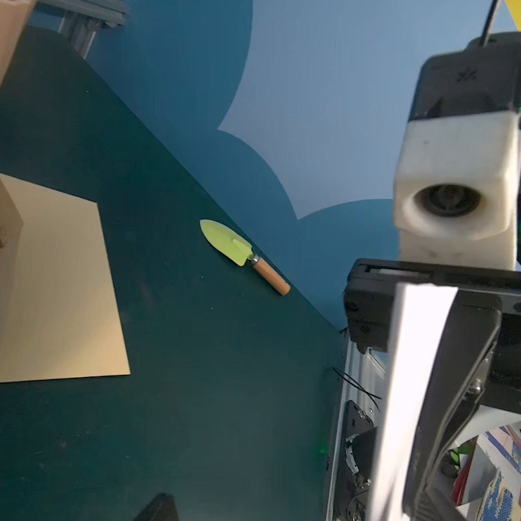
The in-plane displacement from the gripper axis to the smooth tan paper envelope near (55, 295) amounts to 8.9 inches to the left and 1.7 inches down.
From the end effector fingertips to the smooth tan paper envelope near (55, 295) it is 12.4 inches.
